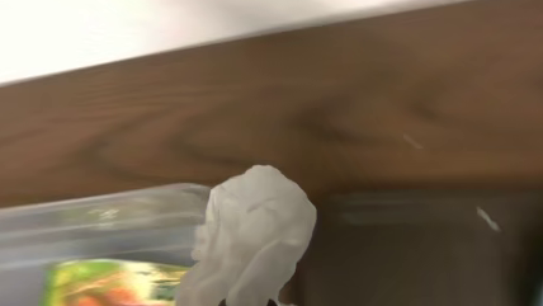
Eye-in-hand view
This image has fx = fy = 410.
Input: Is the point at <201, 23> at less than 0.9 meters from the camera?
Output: Yes
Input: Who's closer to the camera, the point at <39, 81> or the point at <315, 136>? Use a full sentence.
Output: Between the point at <39, 81> and the point at <315, 136>, the one closer to the camera is the point at <315, 136>.
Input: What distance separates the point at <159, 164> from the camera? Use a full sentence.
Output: The depth of the point at <159, 164> is 0.352 meters.
